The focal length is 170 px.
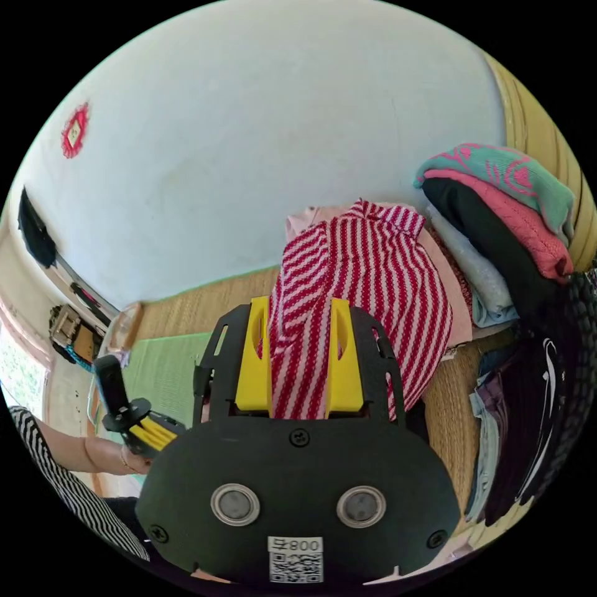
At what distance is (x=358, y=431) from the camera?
0.045m
